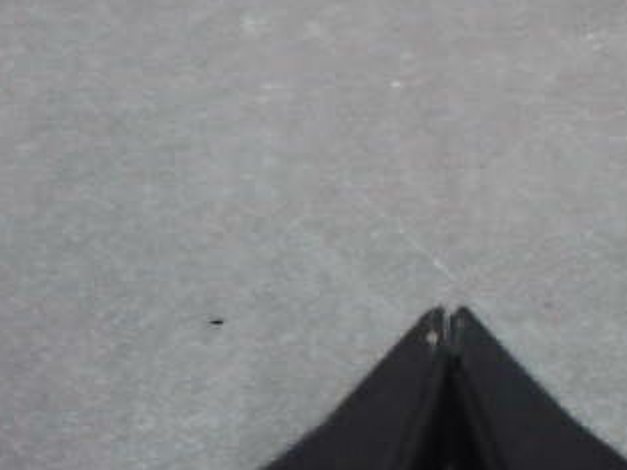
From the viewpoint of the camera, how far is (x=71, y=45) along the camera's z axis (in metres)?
0.43

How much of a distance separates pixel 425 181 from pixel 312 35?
125 mm

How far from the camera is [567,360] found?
264 millimetres

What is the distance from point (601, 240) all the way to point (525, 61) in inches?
4.80

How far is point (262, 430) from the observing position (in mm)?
256

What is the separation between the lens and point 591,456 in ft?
0.29

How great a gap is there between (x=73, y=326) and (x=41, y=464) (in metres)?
0.05

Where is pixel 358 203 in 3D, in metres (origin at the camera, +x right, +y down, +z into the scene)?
(0.016, -0.011, 0.326)

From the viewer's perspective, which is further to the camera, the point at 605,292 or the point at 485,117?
the point at 485,117

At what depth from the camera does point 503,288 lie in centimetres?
28.8

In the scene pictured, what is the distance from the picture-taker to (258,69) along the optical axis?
404mm

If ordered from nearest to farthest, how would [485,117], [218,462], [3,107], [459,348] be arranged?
[459,348] < [218,462] < [485,117] < [3,107]

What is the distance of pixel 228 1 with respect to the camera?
0.46 m

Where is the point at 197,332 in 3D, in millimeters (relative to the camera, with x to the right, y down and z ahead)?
(-34, 29, 286)

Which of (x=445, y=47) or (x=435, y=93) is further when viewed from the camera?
(x=445, y=47)

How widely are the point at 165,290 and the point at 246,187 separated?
55 mm

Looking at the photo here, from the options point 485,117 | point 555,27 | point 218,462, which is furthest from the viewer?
point 555,27

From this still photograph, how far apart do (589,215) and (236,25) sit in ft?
0.68

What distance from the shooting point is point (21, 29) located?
1.458 ft

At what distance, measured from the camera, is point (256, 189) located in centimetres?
33.7

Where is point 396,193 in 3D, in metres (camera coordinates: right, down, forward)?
(0.030, -0.015, 0.328)

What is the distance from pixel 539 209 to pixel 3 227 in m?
0.18

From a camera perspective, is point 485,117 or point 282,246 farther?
point 485,117
